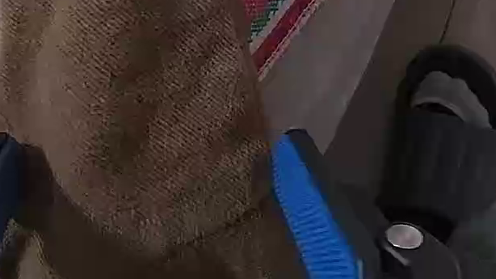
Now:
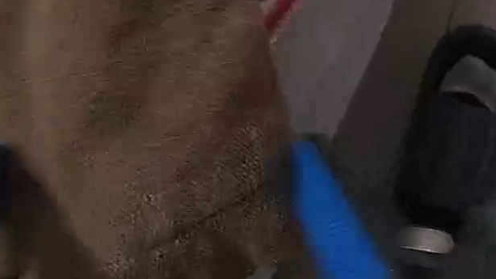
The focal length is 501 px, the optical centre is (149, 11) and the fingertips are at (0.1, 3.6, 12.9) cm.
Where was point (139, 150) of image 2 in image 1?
[138, 182]
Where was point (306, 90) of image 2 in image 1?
[295, 119]
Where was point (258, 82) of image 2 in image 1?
[246, 117]
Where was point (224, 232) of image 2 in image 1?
[213, 252]
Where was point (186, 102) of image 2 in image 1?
[181, 138]
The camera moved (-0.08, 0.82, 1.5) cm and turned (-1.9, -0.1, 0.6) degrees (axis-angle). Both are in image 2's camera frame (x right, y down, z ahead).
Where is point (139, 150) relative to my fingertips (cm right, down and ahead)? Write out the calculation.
In image 1: (138, 182)
Lens distortion: too large to triangulate
Estimated depth ~ 10.7 cm
Right of the camera = (x - centre x) * depth / focal length = (139 - 149) * 10.7 / 501 = -0.2 cm
Down from the camera = (y - centre y) * depth / focal length = (150 - 11) * 10.7 / 501 = 3.0 cm
Offset = (right, down, depth) - fingertips = (-0.2, 3.0, 10.7) - (0.1, 3.6, 12.9) = (-0.3, -0.6, -2.2) cm
Would closing now pinch that exact spot? maybe
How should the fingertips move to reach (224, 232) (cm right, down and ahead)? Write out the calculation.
In image 1: (213, 252)
Lens distortion: too large to triangulate
Estimated depth ~ 11.0 cm
Right of the camera ~ 1.8 cm
Down from the camera ~ 5.2 cm
Offset = (right, down, depth) - fingertips = (1.8, 5.2, 11.0) - (0.1, 3.6, 12.9) = (1.7, 1.6, -1.9) cm
Would closing now pinch that exact spot? maybe
